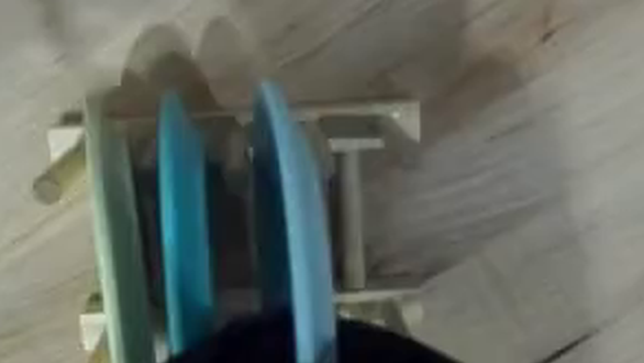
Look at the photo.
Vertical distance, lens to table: 11.4 in.
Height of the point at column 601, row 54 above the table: 0.0 in.
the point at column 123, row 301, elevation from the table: 4.7 in.
